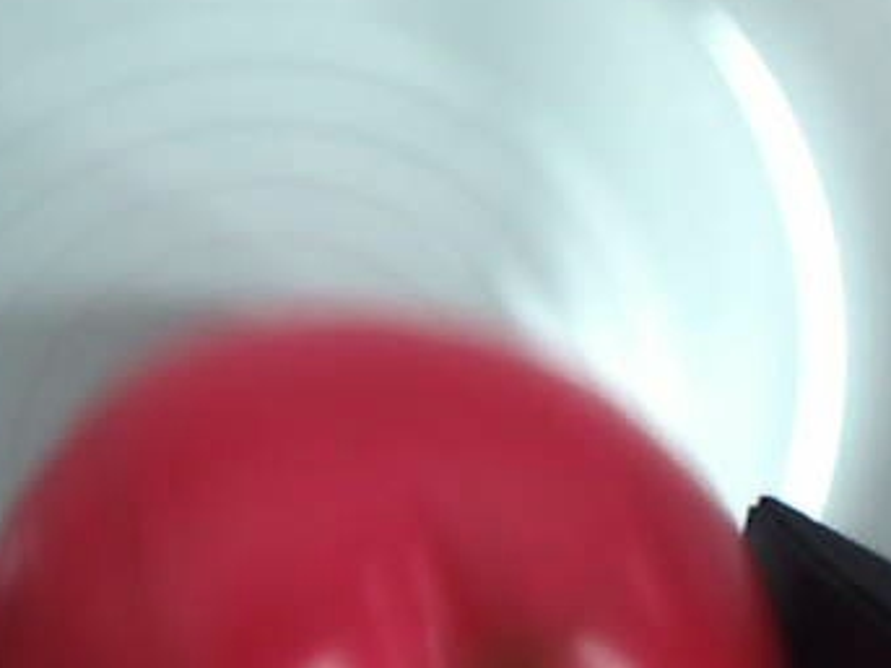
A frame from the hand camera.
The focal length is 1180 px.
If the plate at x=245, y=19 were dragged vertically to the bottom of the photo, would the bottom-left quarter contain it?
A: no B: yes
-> B
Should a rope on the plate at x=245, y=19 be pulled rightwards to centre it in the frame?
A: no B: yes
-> B
